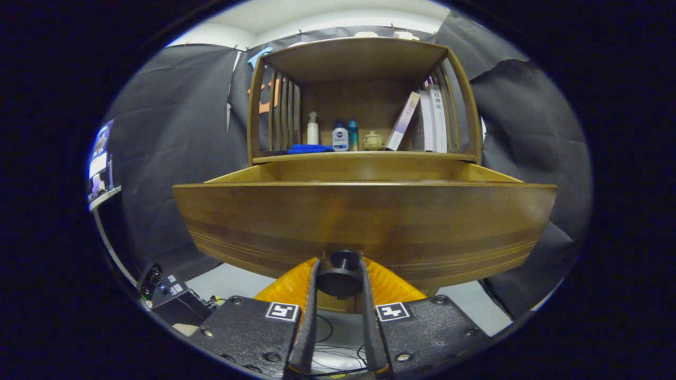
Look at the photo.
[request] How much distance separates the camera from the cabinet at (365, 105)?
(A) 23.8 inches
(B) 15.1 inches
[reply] A
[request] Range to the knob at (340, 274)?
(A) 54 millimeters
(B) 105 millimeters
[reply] B
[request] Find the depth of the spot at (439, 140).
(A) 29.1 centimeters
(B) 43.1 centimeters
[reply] B
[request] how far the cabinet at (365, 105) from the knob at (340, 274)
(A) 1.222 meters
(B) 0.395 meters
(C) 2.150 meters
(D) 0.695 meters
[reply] D
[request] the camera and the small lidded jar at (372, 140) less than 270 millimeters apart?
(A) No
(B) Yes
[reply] A
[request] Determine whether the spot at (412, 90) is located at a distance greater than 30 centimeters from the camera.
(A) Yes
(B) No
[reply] A
